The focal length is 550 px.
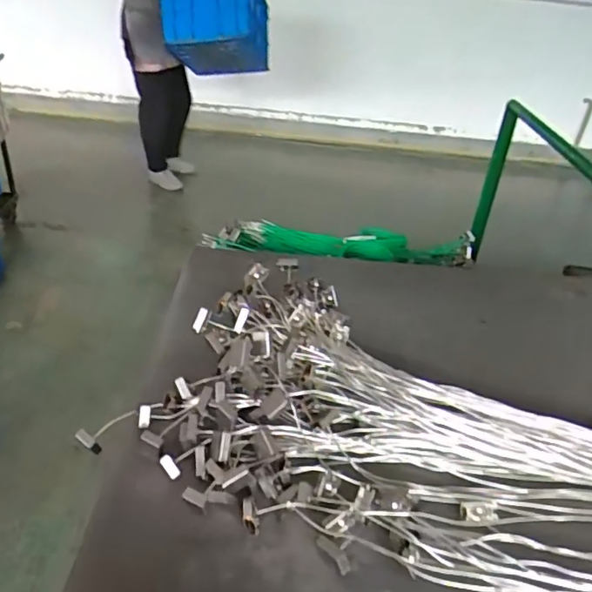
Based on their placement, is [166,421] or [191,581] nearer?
[191,581]

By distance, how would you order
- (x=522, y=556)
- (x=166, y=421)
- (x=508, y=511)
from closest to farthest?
(x=522, y=556) → (x=508, y=511) → (x=166, y=421)

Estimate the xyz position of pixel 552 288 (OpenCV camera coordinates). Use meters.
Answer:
(0.473, -0.014, 1.020)

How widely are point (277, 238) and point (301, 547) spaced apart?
1146 mm

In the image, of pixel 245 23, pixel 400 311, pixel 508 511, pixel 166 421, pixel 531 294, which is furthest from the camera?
pixel 245 23

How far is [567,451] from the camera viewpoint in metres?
0.668

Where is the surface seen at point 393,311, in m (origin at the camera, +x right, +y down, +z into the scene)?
(0.159, 0.025, 0.903)

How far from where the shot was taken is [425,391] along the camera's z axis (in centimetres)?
71.3

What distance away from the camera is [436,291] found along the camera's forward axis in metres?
0.950

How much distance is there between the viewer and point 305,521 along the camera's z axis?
0.598m

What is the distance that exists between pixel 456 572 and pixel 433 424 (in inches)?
7.37

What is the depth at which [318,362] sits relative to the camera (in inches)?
29.00

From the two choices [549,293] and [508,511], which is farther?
[549,293]

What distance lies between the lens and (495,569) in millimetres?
532

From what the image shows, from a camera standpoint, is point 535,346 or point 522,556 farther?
point 535,346

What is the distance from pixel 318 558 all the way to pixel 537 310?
0.640 meters

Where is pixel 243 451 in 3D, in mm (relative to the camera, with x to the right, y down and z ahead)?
(-63, 186, 662)

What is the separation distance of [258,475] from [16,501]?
112.9cm

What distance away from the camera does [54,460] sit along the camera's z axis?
1.555 m

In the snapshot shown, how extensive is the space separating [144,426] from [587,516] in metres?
0.515

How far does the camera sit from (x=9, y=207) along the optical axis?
8.382 feet

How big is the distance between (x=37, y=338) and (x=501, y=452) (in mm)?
1778

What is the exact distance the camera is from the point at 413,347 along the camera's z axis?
89.7 centimetres
